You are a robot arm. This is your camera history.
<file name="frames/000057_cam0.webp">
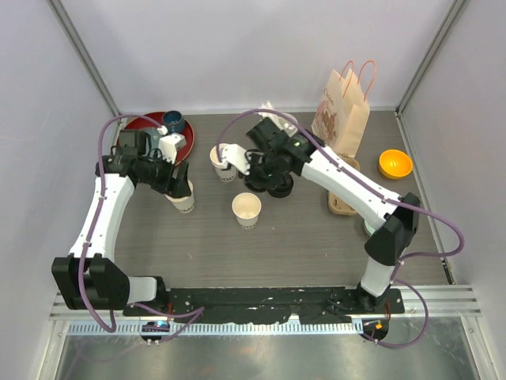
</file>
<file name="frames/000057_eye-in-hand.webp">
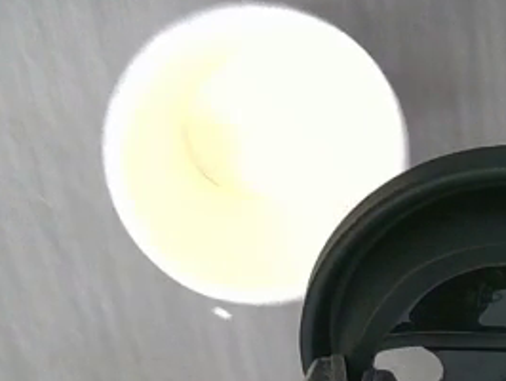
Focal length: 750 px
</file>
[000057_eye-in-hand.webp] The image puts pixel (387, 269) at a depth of 135 millimetres.
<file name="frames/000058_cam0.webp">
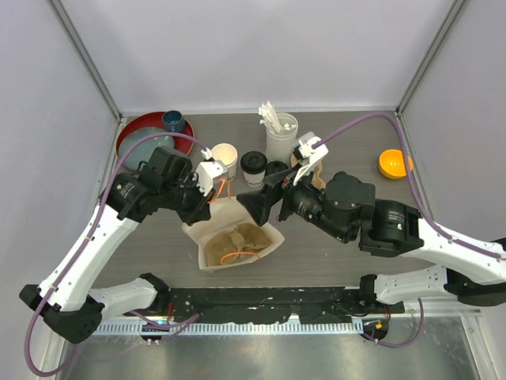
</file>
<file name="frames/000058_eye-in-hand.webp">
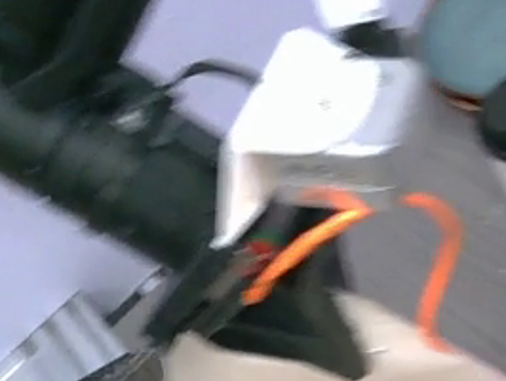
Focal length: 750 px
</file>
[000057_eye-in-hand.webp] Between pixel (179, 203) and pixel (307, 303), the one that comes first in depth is pixel (307, 303).
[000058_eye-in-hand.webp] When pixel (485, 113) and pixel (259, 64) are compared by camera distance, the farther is pixel (259, 64).
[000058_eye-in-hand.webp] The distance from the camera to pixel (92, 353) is 772 millimetres.
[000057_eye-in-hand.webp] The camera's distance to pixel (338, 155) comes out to 244 millimetres.
